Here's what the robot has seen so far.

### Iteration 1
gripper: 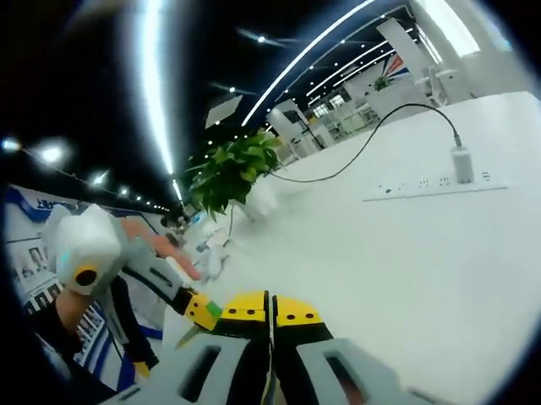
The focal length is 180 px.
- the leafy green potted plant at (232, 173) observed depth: 54.7 cm.
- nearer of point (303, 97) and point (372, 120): Point (372, 120).
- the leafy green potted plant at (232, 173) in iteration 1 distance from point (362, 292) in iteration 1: 49.2 cm.

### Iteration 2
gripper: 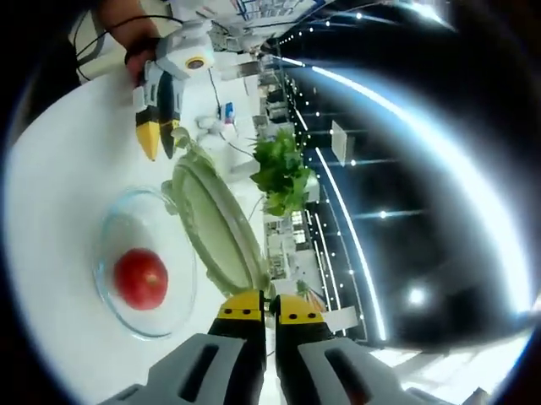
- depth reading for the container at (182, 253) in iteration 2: 29.7 cm.

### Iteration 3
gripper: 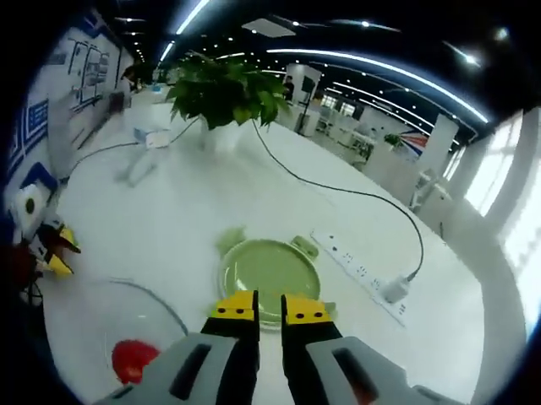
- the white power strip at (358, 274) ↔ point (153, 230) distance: 39.4 cm.
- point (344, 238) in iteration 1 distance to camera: 28.2 cm.
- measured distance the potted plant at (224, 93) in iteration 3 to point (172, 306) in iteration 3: 46.7 cm.
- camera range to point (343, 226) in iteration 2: 471.9 cm.
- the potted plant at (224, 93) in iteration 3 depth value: 37.2 cm.
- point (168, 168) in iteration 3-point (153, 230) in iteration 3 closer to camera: Point (153, 230) in iteration 3.
